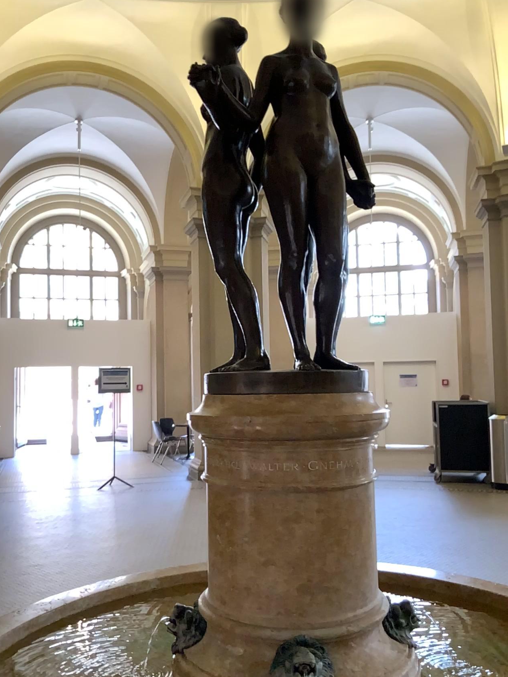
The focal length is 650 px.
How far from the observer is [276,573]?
151 cm

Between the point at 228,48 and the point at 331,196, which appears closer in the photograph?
the point at 331,196

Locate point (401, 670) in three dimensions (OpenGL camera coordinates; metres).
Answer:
(0.35, -0.79, -1.54)

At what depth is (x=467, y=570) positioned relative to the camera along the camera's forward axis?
2384mm

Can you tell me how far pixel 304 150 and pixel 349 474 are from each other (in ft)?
2.60

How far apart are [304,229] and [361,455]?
58 cm

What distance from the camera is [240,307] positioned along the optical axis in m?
1.72

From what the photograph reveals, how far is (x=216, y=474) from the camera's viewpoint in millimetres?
1592

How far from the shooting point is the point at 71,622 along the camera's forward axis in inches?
86.0

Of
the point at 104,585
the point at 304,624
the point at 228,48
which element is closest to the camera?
the point at 304,624

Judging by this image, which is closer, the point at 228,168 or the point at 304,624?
the point at 304,624

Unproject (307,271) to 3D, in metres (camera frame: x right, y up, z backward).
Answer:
(0.13, 0.17, -1.60)

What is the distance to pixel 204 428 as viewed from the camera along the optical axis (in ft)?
5.30

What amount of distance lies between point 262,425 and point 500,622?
1.31m

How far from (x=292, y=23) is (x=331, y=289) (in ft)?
2.20

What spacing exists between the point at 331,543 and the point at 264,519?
17 cm

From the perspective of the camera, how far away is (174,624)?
66.1 inches

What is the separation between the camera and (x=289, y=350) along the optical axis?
64.5 inches

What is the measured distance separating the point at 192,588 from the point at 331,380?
1293mm

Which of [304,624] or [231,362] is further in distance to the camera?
[231,362]

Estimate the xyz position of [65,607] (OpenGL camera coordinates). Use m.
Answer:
(-0.64, -0.91, -2.17)

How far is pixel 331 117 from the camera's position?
168cm

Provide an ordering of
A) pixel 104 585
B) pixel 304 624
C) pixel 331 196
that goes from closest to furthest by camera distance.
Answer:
1. pixel 304 624
2. pixel 331 196
3. pixel 104 585
